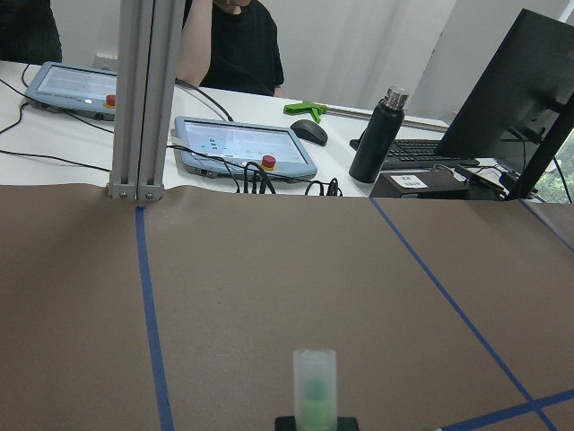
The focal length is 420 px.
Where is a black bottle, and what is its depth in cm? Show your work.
Pixel: (387, 116)
Opposite edges: (358, 180), (400, 89)
Apparent span = sqrt((400 - 358)^2 + (180 - 89)^2) = 100 px
Physical span: about 23.0 cm
Depth = focal length * physical span / apparent span = 420 * 23.0 / 100 = 96.6 cm
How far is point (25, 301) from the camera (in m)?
0.398
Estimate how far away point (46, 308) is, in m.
0.398
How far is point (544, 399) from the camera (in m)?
0.481
